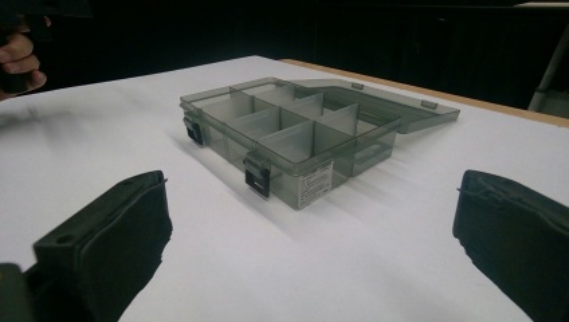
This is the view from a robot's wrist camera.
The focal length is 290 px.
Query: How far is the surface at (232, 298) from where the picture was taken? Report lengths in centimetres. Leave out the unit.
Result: 15.7
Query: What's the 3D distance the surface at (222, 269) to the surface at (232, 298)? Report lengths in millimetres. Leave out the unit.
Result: 21
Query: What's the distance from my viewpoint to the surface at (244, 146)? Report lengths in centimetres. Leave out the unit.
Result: 23.5
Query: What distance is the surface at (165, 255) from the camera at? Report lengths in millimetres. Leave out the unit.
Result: 183
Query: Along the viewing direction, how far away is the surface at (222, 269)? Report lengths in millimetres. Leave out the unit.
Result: 173
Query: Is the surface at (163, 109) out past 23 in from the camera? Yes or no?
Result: No.
